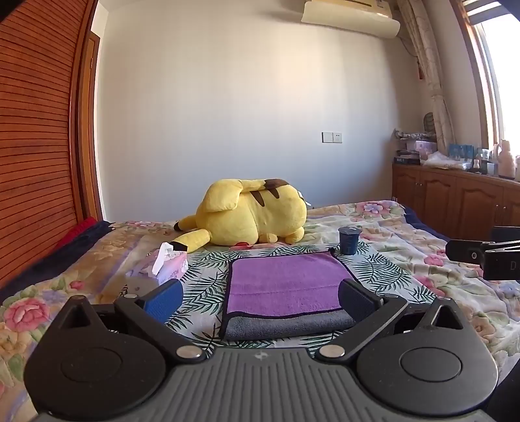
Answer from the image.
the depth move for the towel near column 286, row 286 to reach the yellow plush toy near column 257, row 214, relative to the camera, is farther
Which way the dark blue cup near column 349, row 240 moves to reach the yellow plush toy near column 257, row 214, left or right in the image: left.
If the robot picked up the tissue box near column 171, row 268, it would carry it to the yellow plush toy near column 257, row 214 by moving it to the right in the frame.
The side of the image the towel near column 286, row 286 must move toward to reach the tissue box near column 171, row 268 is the left.
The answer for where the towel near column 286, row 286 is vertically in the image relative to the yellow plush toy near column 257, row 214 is down.
